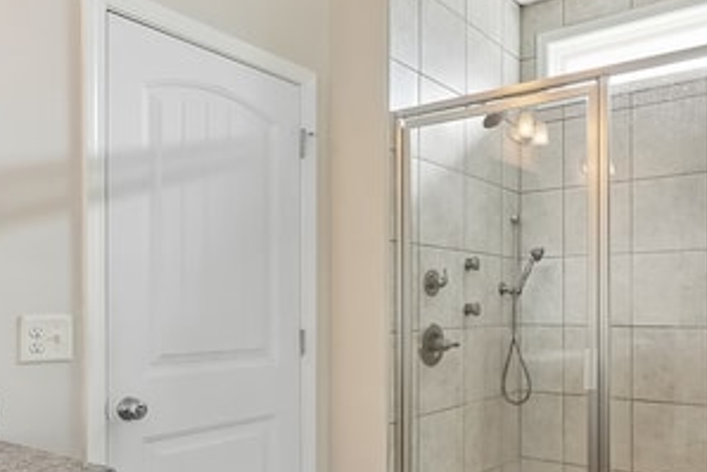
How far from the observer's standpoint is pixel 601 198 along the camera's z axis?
1945mm

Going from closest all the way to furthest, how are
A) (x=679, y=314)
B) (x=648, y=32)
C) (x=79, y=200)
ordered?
(x=79, y=200) < (x=679, y=314) < (x=648, y=32)

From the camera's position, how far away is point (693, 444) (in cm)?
222

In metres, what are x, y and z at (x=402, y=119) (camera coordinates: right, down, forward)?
(0.20, -0.42, 2.35)

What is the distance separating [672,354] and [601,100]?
3.44 ft

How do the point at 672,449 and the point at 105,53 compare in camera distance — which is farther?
the point at 672,449

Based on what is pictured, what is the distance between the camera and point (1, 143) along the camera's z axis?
1715 mm

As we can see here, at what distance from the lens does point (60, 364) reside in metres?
1.76

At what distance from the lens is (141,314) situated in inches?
75.0

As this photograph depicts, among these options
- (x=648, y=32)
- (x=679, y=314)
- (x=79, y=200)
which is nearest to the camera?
(x=79, y=200)

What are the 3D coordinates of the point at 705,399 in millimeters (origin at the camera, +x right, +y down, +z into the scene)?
(1395, 645, 2196)

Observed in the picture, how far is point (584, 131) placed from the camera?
2007 millimetres

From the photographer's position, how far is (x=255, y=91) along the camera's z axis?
2.23 m

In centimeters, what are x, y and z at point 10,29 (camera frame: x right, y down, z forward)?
(-81, -50, 176)

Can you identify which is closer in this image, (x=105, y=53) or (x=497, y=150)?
(x=105, y=53)

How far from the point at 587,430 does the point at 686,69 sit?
4.15 feet

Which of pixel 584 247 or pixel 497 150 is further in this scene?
pixel 497 150

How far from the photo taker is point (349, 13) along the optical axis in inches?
97.4

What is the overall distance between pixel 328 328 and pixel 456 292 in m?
0.53

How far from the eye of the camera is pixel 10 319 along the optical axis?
1696 millimetres

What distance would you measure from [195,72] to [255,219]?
486mm

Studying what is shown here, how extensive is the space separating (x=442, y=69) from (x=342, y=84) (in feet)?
1.45

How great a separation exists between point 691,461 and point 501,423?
2.56ft
